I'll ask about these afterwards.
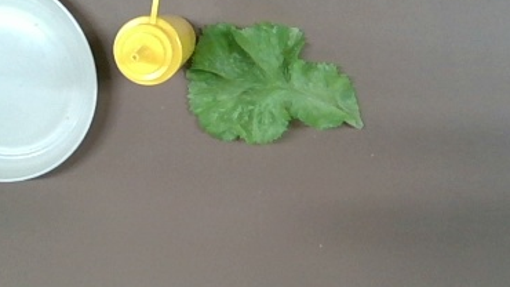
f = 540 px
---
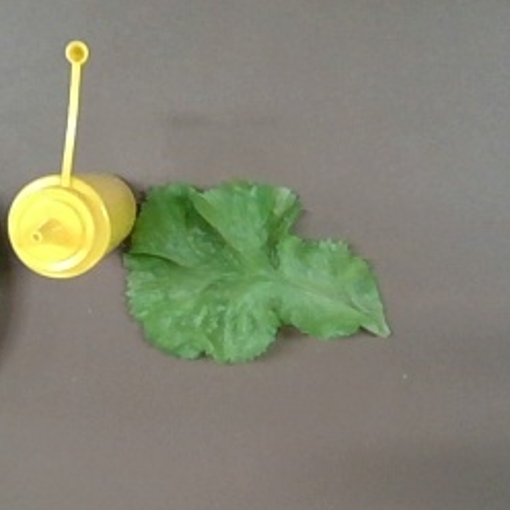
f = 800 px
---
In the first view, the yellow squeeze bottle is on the left.
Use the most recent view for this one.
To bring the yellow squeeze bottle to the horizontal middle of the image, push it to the right.
